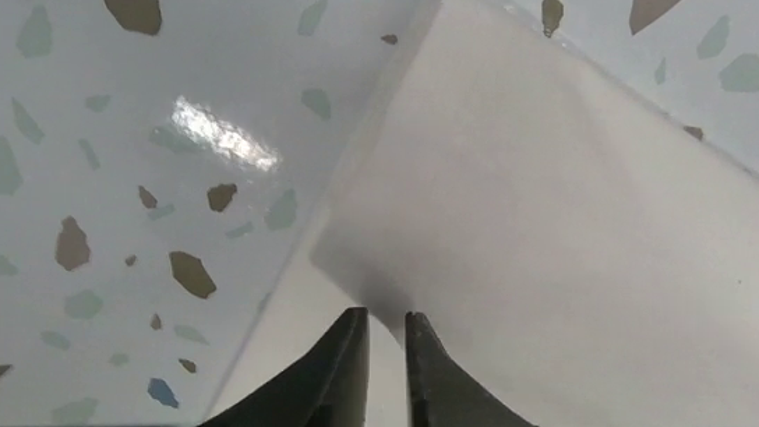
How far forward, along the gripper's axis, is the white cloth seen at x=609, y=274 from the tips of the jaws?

Roughly 4.4 centimetres.

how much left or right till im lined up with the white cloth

Right: 8.2 centimetres.

